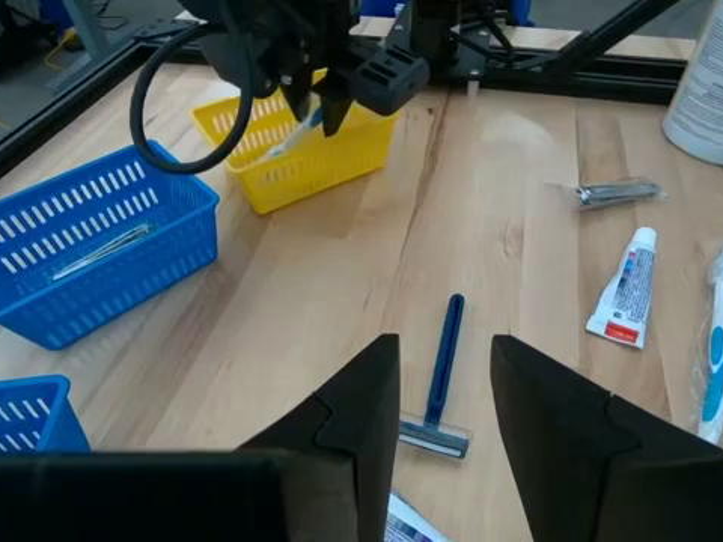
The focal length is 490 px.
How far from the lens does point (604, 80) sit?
511 mm

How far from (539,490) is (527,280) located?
0.955 ft

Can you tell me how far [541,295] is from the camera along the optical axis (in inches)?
13.36

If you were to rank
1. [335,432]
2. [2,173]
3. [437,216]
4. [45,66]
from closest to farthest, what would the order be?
[335,432], [437,216], [2,173], [45,66]

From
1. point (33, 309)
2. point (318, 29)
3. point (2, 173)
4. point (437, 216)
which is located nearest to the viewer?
point (33, 309)

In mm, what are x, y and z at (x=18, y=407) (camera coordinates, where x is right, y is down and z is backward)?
(-175, 70, -263)

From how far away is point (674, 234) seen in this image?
37.1cm

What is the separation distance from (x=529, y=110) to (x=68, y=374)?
0.474m

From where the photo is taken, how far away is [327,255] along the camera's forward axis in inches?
15.06

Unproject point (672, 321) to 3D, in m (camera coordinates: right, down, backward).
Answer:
(0.213, 0.035, -0.315)

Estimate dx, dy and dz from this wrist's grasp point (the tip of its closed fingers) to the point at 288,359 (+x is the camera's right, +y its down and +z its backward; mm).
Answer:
(-66, 37, -212)

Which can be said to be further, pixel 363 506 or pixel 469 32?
pixel 469 32

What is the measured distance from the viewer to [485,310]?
1.095 feet

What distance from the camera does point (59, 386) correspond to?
253mm

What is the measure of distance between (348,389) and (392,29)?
2.083ft

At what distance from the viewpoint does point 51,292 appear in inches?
11.84

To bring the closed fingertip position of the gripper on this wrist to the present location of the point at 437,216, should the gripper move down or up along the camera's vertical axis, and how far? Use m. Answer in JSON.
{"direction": "up", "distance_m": 0.066}

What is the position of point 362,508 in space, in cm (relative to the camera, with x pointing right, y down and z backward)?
(0.0, 3.3, -6.7)

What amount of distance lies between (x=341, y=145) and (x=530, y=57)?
0.949 feet

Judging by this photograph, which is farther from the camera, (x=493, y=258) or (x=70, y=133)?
(x=70, y=133)

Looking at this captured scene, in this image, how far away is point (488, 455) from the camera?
265 millimetres

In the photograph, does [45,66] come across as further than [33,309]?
Yes

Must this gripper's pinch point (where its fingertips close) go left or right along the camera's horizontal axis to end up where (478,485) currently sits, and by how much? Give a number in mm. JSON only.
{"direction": "right", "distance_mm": 43}

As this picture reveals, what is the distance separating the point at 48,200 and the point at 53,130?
0.195 metres

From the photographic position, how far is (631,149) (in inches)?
17.80

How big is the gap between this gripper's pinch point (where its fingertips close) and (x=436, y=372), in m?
0.197

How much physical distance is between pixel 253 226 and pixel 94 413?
17.8 cm
